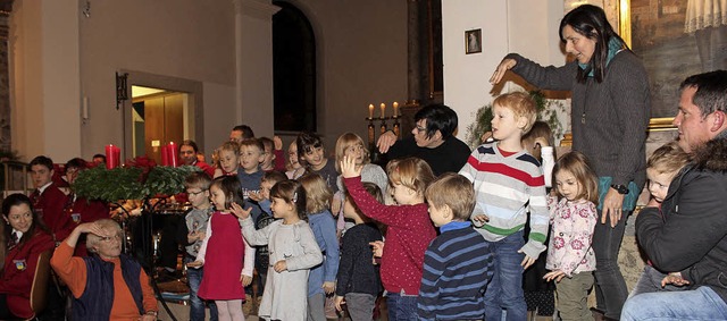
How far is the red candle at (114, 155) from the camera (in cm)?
527.0
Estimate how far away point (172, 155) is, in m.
5.57
